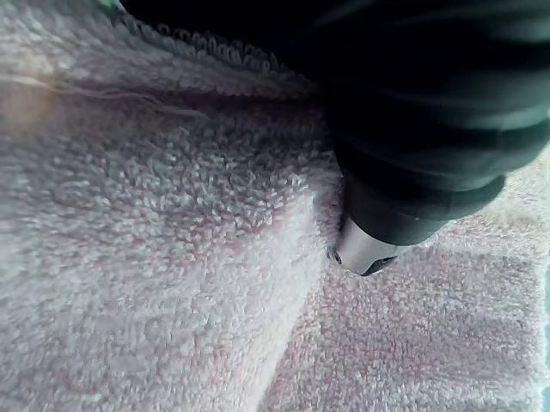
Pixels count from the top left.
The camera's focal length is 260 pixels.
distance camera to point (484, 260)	10.8 cm
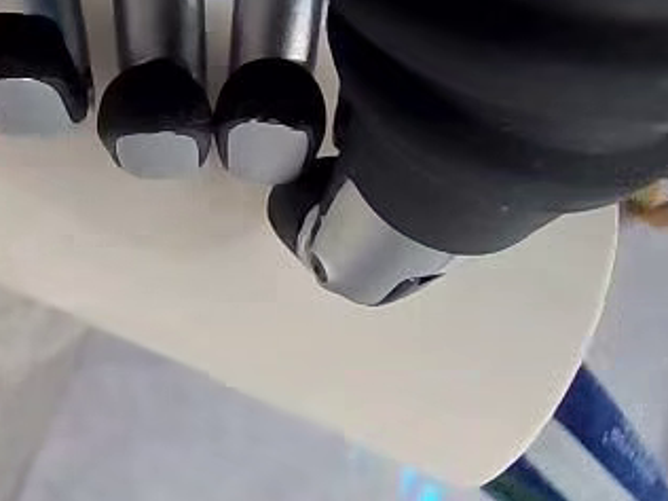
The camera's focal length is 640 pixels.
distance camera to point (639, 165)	7.0 cm
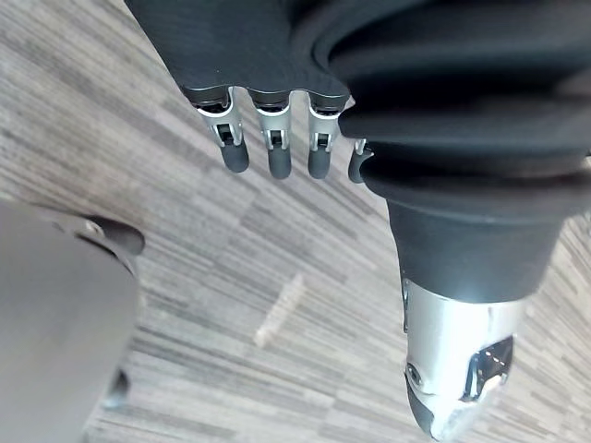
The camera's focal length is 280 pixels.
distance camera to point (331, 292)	67.9 cm
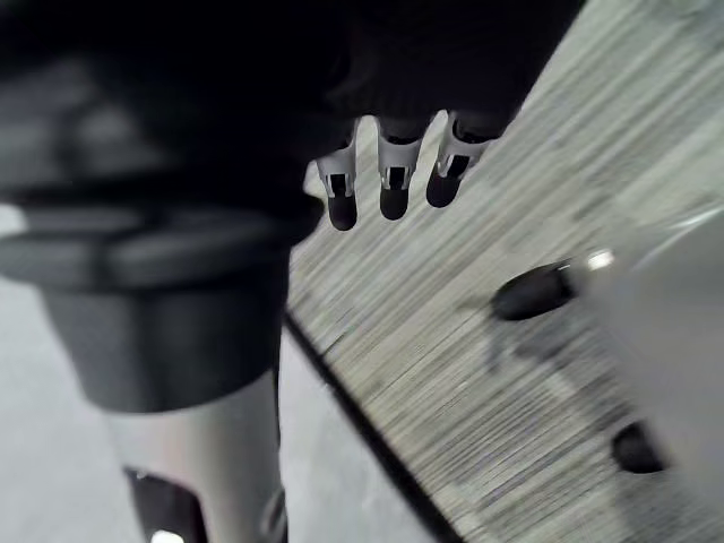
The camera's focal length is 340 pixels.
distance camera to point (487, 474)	59.1 cm
